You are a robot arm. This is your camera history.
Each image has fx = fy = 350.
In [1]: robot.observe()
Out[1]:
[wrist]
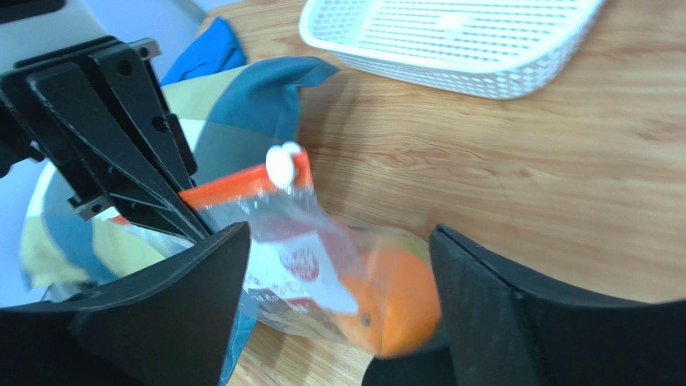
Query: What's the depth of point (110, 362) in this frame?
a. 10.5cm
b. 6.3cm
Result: b. 6.3cm
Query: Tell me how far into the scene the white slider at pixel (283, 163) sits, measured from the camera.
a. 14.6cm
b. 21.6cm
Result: a. 14.6cm
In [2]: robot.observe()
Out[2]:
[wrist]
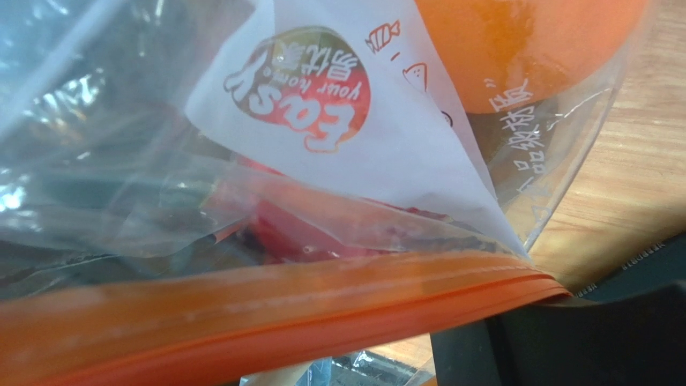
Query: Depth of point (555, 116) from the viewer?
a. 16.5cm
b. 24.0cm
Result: a. 16.5cm
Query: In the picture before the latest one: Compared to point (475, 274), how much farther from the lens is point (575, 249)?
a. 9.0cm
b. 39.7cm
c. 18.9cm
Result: c. 18.9cm
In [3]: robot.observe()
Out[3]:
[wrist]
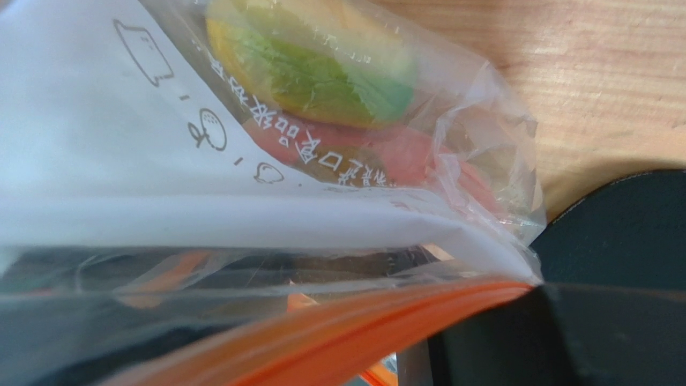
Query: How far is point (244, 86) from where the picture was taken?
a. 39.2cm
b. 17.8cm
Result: b. 17.8cm
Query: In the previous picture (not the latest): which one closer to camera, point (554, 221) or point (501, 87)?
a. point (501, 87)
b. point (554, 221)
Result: a. point (501, 87)
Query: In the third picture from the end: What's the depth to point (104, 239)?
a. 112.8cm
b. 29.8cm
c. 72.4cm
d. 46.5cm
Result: d. 46.5cm
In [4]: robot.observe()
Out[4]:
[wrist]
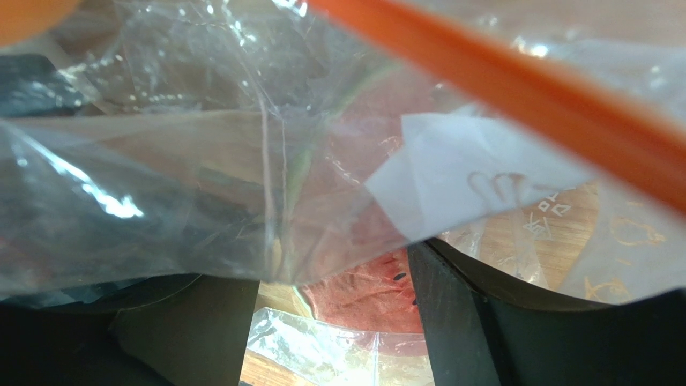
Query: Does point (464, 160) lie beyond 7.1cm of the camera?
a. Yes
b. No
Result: a. Yes
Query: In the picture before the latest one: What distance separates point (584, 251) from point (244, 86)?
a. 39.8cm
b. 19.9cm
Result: b. 19.9cm
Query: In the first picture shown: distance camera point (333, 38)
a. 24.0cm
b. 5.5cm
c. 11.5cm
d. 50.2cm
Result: d. 50.2cm
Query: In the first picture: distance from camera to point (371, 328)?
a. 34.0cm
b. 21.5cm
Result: b. 21.5cm
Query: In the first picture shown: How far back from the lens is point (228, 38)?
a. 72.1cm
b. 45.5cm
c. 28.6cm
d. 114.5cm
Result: a. 72.1cm
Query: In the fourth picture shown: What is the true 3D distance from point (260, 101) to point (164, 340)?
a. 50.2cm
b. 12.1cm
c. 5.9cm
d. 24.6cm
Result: b. 12.1cm
